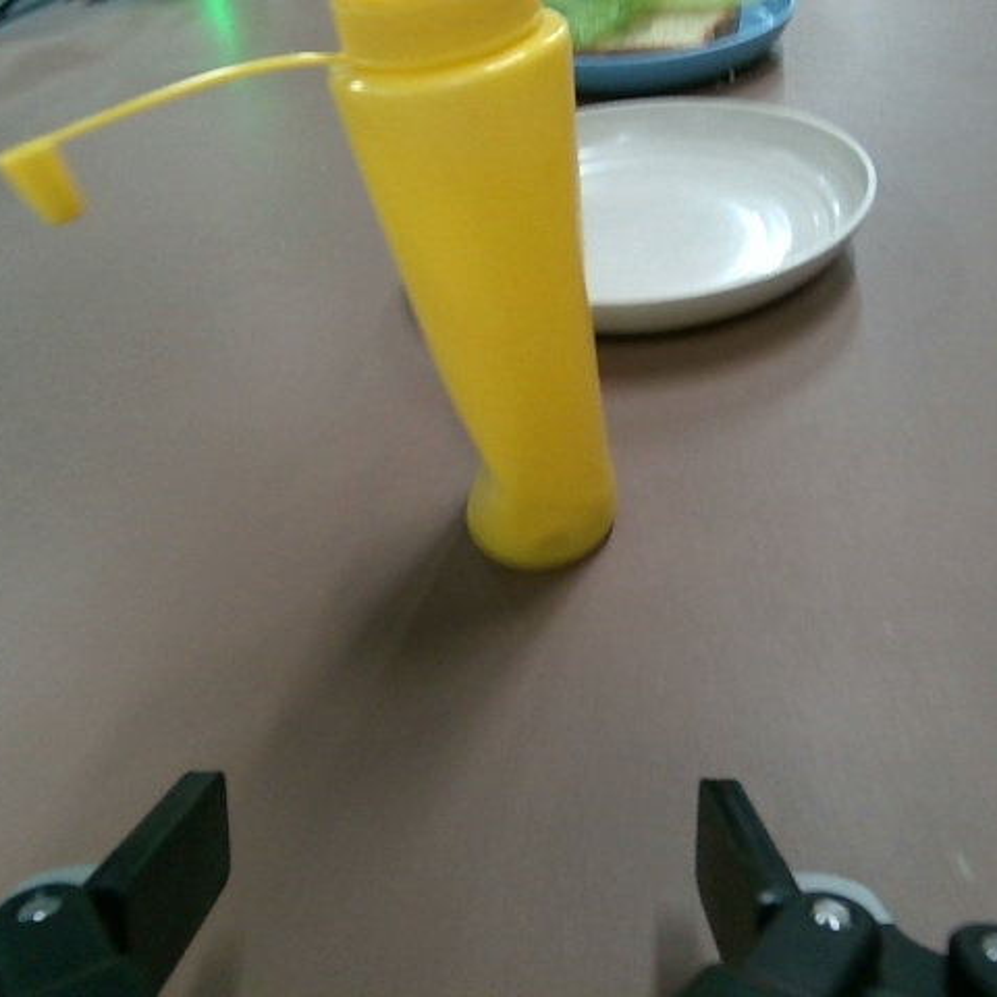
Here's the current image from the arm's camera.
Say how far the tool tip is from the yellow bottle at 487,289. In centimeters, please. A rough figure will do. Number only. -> 10
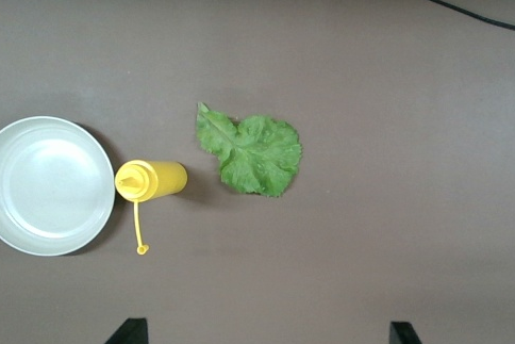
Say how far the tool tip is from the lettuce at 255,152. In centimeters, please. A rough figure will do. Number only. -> 44
